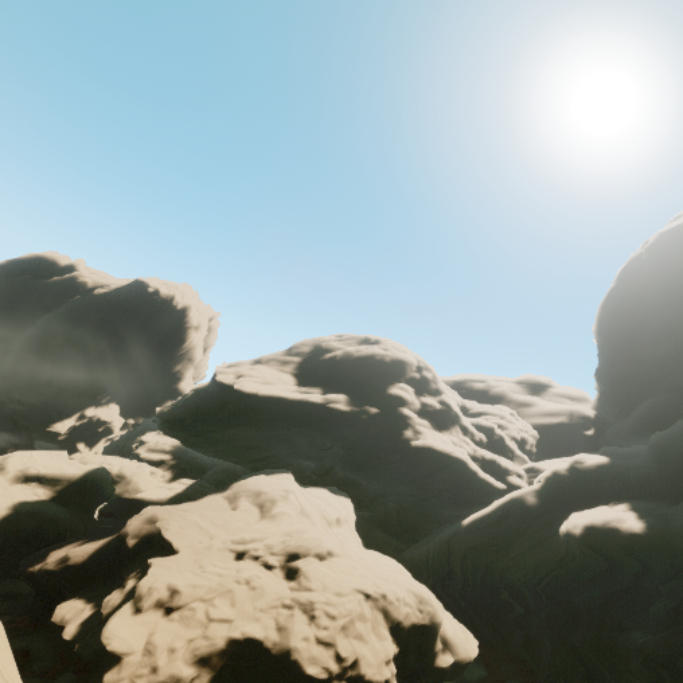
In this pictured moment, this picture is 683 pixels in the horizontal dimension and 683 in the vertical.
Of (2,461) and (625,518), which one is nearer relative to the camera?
(625,518)

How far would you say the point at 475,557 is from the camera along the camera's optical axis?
33.1 metres

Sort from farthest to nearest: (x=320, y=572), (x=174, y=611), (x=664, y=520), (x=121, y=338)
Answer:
1. (x=121, y=338)
2. (x=664, y=520)
3. (x=320, y=572)
4. (x=174, y=611)

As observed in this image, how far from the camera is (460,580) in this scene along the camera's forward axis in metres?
33.7

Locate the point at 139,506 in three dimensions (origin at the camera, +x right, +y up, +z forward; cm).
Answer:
(-2373, -1945, 4898)

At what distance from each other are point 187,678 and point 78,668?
553 centimetres

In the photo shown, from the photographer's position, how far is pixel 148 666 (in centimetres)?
1329

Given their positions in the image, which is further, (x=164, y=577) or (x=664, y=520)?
(x=664, y=520)

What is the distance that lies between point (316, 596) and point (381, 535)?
87.6 feet

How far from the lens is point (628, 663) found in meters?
21.8

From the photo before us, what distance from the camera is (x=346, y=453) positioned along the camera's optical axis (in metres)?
39.6

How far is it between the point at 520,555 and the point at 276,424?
21463 millimetres

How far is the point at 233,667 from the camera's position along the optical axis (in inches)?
560

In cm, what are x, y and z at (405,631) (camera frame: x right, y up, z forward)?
(284, -1302, 1844)

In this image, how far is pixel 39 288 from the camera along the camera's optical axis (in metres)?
67.8

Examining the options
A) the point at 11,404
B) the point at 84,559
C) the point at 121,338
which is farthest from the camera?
the point at 121,338

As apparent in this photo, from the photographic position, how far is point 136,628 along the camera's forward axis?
47.3ft

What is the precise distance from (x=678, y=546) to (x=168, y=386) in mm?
69509

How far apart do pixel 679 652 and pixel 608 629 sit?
16.2 feet

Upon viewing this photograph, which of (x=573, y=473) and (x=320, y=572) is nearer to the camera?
(x=320, y=572)

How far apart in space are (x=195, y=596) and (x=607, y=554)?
24.7m

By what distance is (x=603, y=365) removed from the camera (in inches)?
2539

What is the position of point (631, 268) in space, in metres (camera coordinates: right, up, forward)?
(42.10, 10.35, 63.77)
